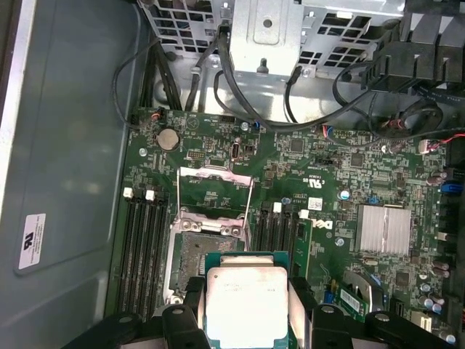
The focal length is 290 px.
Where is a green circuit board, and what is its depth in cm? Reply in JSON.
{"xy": [301, 171], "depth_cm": 27.4}
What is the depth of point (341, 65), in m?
0.280
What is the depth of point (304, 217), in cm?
25.0
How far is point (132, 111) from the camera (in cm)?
27.9
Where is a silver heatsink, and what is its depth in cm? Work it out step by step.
Location: (383, 227)
Opposite edges: (357, 227), (410, 232)
Size in pixels = sqrt((410 - 357)^2 + (232 - 227)^2) = 53 px
Actual size ≈ 4.7 cm
Distance from the camera = focal length * actual size / size in pixels = 290 * 4.7 / 53 = 25.7 cm
